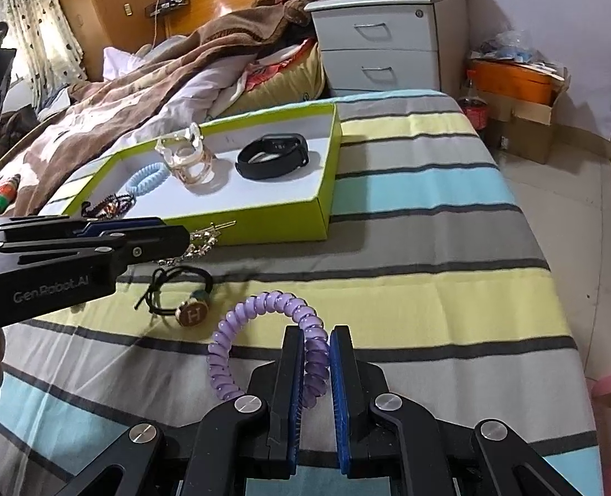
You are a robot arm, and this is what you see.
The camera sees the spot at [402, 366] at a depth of 14.8 cm.
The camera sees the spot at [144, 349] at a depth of 18.9 cm.
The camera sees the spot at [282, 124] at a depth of 31.9 cm.
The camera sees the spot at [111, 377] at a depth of 17.8 cm.
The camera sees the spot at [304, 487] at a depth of 11.8 cm.
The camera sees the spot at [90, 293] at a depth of 11.0 cm.
